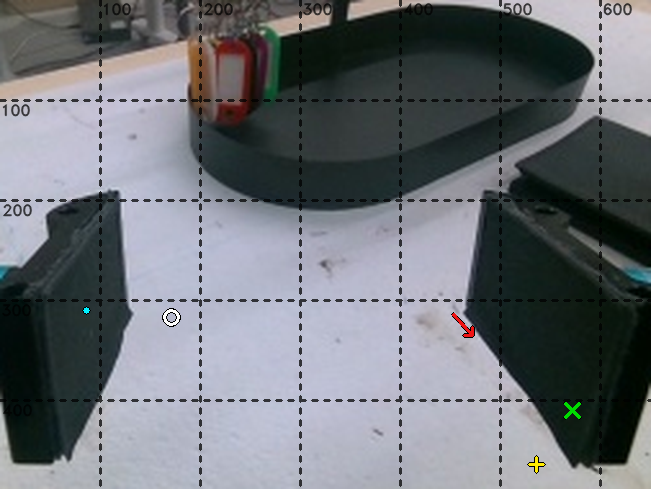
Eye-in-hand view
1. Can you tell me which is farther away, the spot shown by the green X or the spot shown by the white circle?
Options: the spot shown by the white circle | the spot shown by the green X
the spot shown by the white circle
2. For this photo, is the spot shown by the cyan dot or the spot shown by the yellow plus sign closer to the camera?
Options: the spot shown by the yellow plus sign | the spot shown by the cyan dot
the spot shown by the cyan dot
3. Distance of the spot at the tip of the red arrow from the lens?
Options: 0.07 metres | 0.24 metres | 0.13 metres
0.24 metres
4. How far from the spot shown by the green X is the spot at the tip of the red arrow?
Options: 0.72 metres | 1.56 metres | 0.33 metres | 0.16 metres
0.16 metres
